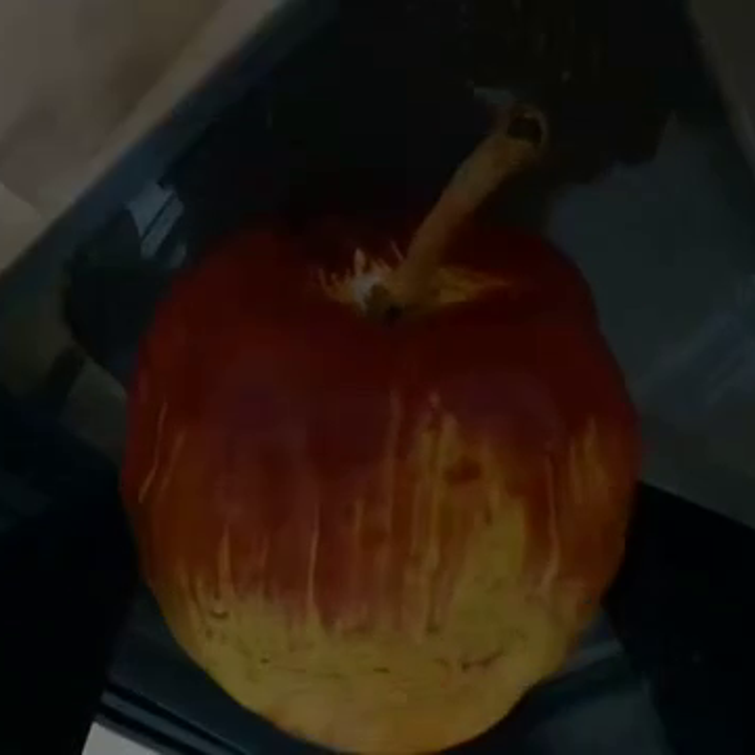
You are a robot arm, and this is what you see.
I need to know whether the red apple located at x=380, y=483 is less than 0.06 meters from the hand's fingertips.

yes

